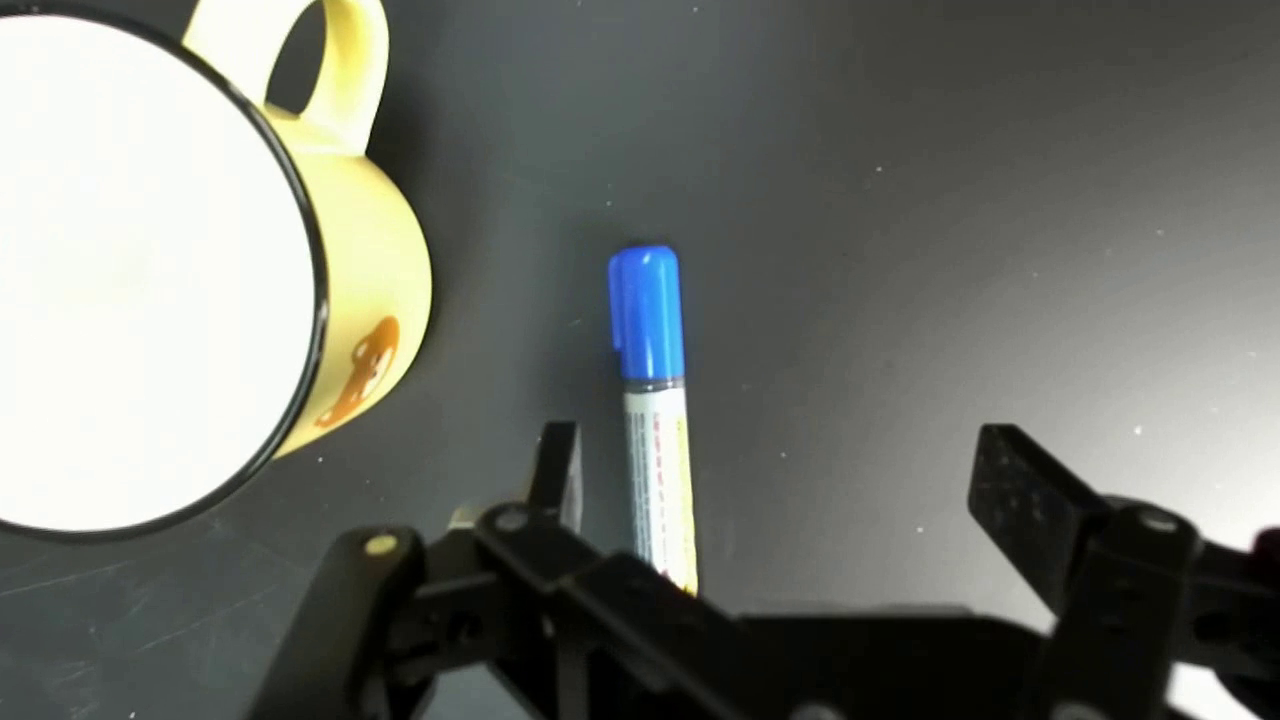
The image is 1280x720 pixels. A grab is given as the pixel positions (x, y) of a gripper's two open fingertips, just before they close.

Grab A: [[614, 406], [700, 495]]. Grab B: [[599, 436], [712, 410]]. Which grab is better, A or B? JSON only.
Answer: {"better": "B", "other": "too_narrow"}

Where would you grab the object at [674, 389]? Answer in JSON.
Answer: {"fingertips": [[587, 411], [722, 403]]}

